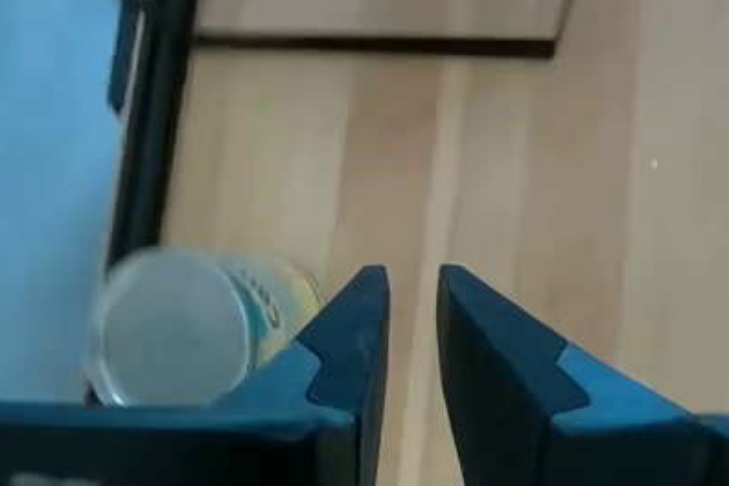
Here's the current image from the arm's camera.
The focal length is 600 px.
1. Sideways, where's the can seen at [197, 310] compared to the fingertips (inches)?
Approximately 2.7 inches left.
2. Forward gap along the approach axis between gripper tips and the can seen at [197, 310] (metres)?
About 0.097 metres, forward only.
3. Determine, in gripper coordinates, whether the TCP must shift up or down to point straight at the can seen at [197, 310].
Go down.
